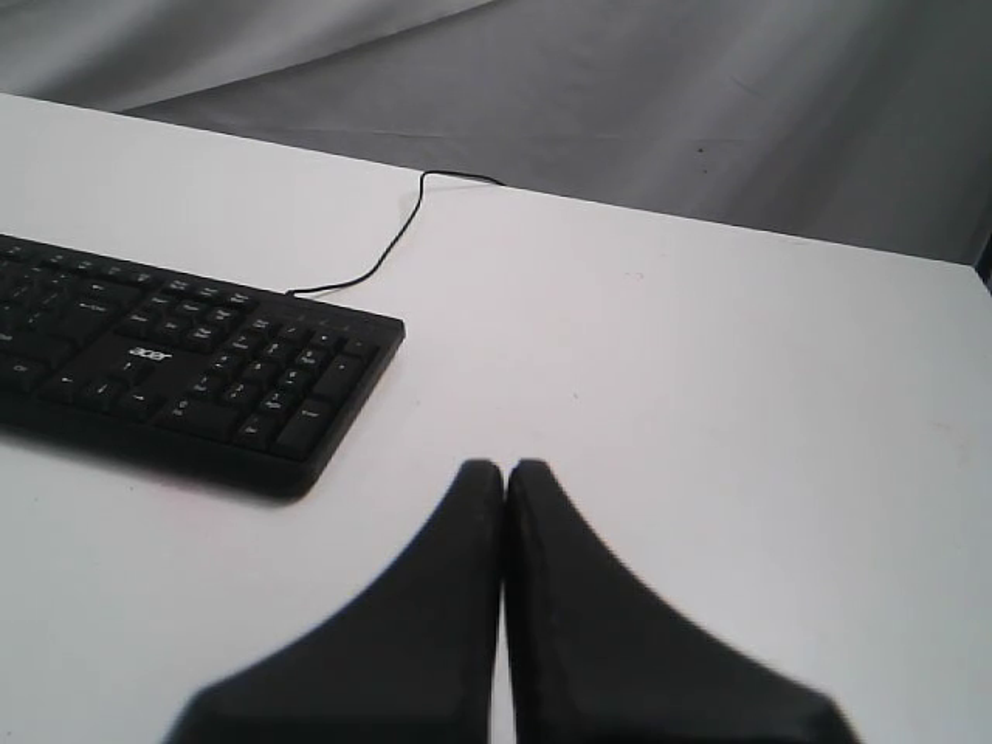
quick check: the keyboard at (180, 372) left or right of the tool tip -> left
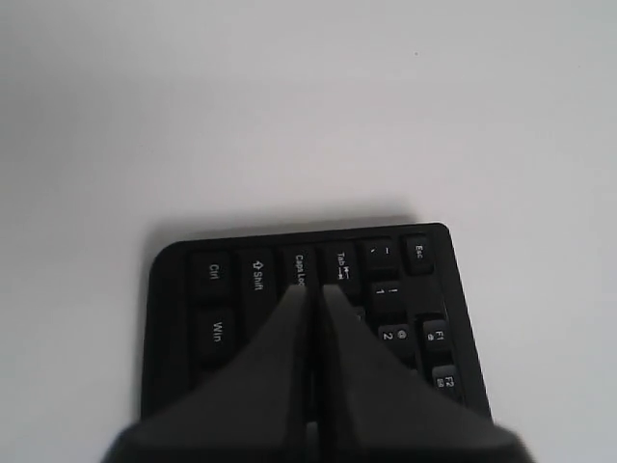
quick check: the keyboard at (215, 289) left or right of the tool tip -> left
